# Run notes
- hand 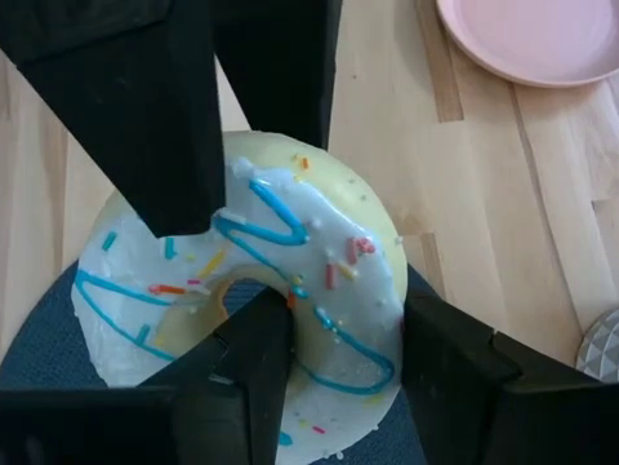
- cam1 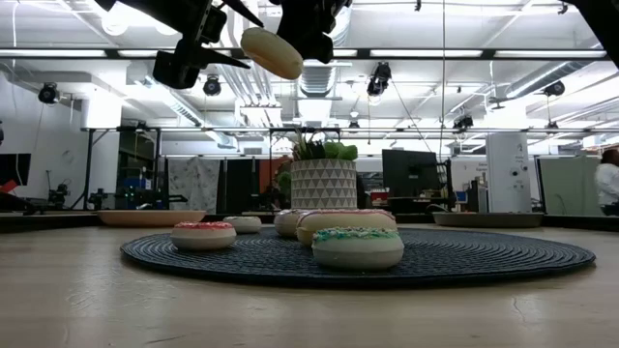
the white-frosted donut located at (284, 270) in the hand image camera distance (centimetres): 9
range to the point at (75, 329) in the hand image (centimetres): 32
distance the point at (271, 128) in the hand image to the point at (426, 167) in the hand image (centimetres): 26
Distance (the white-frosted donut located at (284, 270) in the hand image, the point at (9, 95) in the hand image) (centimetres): 43
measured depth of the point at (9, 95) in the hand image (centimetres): 38
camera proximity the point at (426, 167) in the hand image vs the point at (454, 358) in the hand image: point at (454, 358) in the hand image
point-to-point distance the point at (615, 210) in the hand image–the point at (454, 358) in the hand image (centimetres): 35
